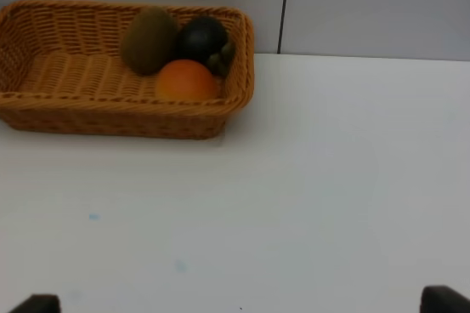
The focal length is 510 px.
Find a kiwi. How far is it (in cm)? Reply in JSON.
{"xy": [146, 47], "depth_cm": 65.5}
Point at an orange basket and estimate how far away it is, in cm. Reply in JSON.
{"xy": [47, 68], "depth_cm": 70.1}
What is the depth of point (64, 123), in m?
0.592
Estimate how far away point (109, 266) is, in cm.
48.5
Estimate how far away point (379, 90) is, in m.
0.680
